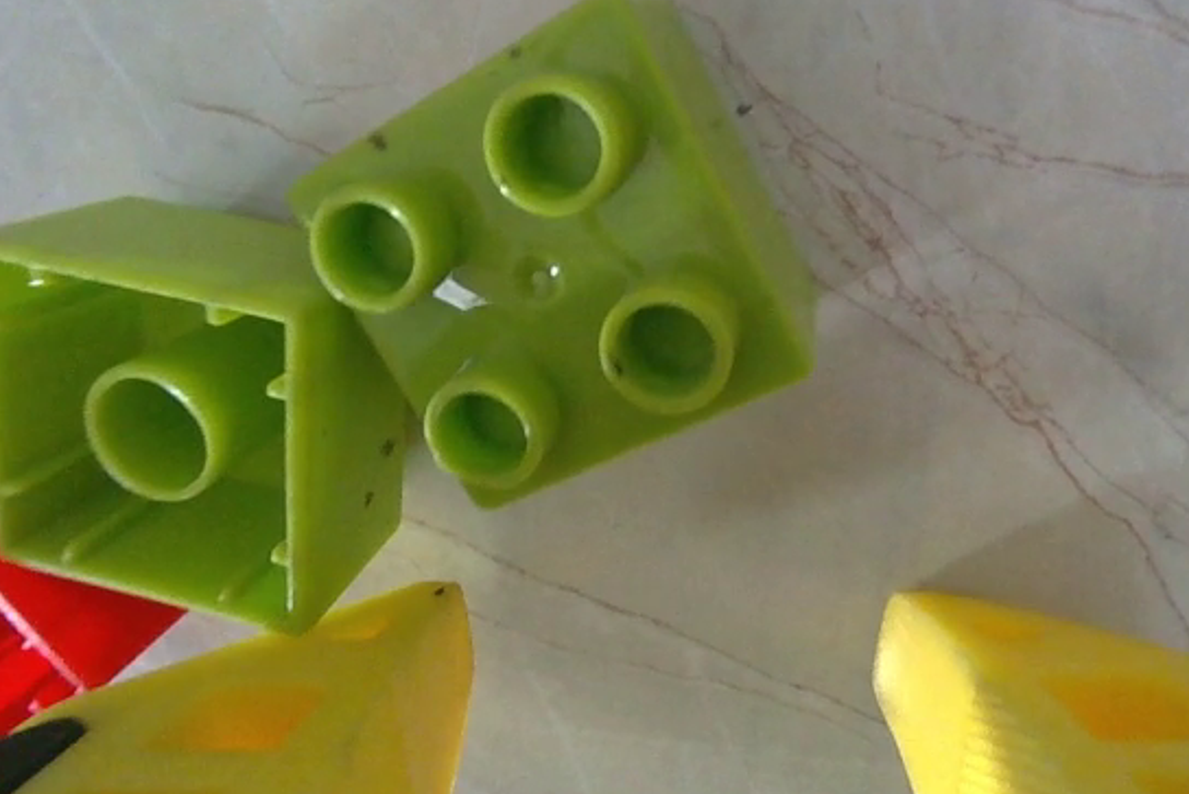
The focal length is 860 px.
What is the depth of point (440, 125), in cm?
6.3
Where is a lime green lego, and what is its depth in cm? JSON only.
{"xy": [193, 416], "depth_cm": 8.0}
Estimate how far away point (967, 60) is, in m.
0.07
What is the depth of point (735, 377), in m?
0.06
